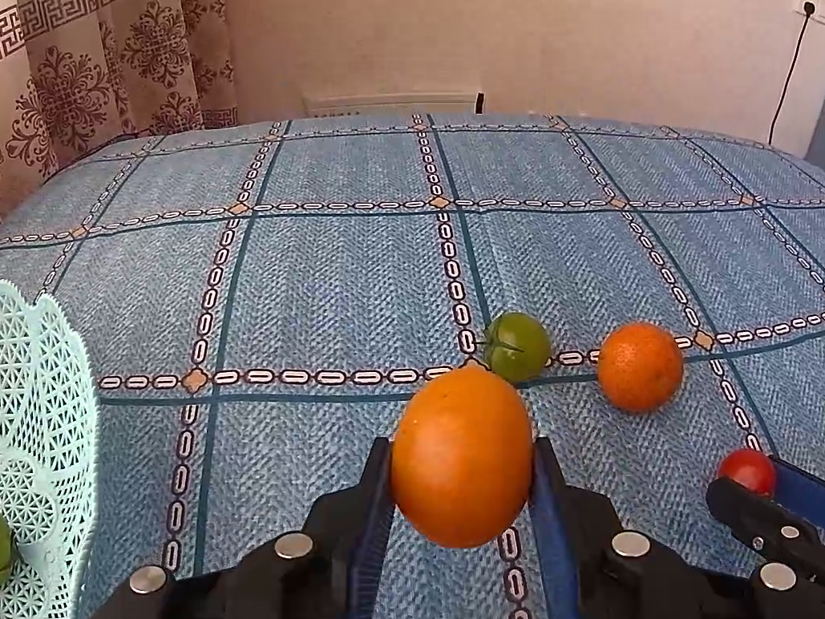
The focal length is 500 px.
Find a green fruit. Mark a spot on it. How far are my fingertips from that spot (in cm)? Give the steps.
Where the fingertips would meet: at (456, 459), depth ≈ 13.1 cm
Green fruit: at (519, 345), depth ≈ 20.6 cm
Ahead = object depth − fingertip depth = 20.6 − 13.1 = 7.5 cm
Right of the fingertips ≈ 2.6 cm
Down from the fingertips ≈ -2.9 cm
Straight-line distance = √(ahead² + right² + down²) = √(7.5² + 2.6² + (-2.9)²) = 8.5 cm
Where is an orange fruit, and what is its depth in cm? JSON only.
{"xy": [461, 447], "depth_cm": 10.5}
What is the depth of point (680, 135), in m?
0.433
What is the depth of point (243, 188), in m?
0.302
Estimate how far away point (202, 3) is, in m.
0.749
